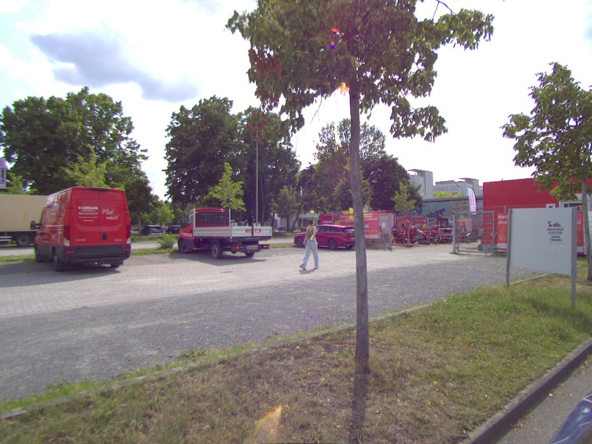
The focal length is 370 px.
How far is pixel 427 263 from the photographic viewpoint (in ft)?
45.2

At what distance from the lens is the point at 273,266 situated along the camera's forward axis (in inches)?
519

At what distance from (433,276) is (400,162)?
4495cm

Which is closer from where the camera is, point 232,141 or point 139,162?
point 232,141

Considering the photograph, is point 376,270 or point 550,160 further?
point 376,270

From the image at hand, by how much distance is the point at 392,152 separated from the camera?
2407 inches

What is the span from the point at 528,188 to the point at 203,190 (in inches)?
1876

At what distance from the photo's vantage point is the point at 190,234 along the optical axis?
1814 cm

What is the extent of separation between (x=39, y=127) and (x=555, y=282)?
197ft

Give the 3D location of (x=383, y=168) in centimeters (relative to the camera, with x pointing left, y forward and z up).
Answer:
(-1215, 5044, 711)

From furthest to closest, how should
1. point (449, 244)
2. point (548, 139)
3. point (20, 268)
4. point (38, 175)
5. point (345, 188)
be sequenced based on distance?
point (38, 175), point (345, 188), point (449, 244), point (20, 268), point (548, 139)

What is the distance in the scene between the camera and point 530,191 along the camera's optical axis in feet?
62.1

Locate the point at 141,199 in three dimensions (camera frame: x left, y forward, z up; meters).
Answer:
(14.12, 33.83, 1.97)

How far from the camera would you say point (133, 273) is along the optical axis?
37.9 ft

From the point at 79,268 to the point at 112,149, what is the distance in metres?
52.2

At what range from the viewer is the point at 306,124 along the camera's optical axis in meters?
3.56

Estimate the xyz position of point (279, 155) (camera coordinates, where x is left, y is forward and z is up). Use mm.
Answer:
(2539, 57921, 10118)

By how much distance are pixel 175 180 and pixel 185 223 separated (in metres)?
44.1

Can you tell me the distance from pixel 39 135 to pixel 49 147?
1703 millimetres

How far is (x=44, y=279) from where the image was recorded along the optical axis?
33.8 ft

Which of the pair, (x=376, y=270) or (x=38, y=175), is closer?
(x=376, y=270)

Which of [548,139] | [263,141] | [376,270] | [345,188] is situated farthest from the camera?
[345,188]

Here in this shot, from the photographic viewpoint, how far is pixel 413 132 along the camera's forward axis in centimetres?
319
